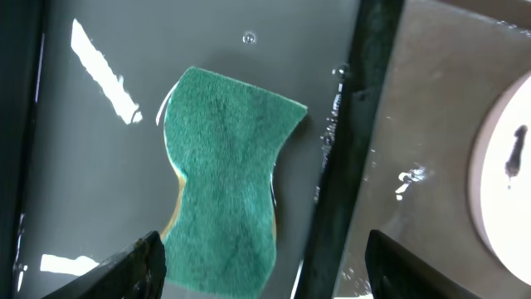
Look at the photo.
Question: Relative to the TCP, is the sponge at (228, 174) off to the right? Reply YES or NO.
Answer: NO

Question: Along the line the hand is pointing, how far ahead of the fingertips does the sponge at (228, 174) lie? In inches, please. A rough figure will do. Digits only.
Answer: 2

